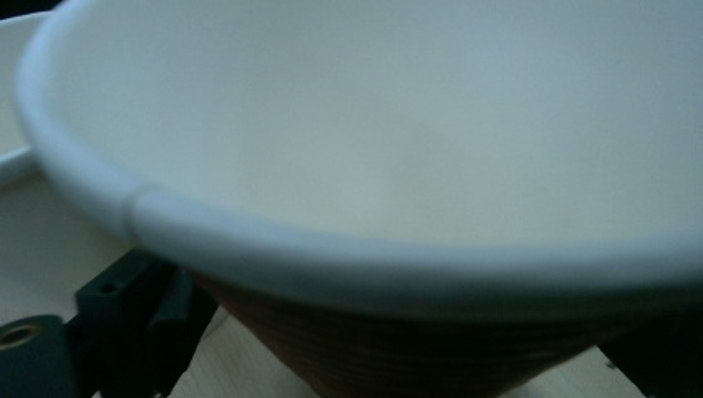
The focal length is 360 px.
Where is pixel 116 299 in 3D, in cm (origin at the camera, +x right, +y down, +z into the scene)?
(-3.4, 1.5, 5.3)

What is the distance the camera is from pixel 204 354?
0.12m

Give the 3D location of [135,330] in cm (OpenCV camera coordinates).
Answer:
(-3.4, 2.1, 5.7)

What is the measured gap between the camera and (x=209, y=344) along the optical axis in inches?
4.84

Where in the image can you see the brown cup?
[373, 166]

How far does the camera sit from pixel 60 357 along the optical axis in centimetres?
4.7

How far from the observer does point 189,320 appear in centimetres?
6.2

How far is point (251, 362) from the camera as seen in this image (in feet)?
0.39

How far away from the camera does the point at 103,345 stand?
0.06m

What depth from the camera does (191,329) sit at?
0.06m

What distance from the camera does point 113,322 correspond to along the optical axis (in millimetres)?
54
